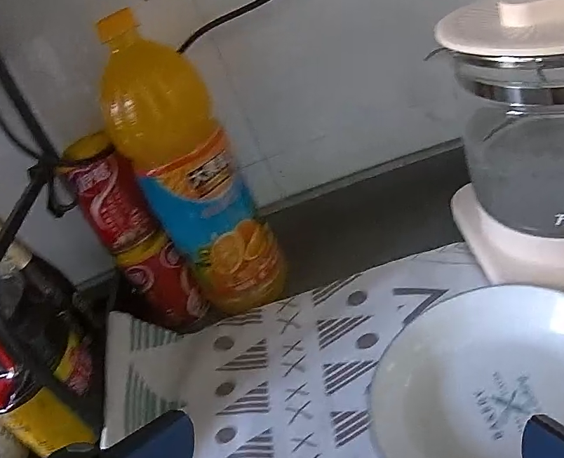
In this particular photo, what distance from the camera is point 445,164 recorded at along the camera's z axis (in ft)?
1.635

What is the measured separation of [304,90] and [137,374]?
289 mm

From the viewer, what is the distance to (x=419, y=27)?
441 millimetres

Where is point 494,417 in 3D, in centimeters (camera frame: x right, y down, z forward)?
(13.7, 12.2, 30.4)

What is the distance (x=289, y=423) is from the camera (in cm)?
36.7

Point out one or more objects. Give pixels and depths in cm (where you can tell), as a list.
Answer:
- glass kettle (558, 129)
- small plate (503, 396): 31.3 cm
- orange drink bottle (180, 158): 39.6 cm

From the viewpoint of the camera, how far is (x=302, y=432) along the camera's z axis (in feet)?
1.172

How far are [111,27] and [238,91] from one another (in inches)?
5.61

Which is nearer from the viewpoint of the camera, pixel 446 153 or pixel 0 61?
pixel 0 61

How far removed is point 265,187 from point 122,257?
156mm

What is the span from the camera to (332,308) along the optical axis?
1.453ft

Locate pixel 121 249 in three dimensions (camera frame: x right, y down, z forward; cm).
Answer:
(-14.6, 1.6, 46.1)

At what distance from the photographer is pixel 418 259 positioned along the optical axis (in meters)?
0.445

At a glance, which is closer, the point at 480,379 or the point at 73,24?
the point at 480,379

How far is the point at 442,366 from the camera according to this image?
13.55 inches

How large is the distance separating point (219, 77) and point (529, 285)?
1.026 feet

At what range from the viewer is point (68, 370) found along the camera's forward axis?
376mm

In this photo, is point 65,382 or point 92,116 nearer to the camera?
point 65,382
